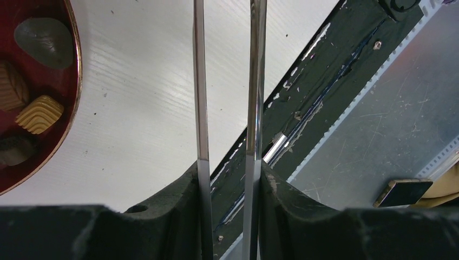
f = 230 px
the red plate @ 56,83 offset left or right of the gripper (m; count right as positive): -0.140
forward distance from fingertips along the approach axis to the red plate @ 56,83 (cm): 6.9
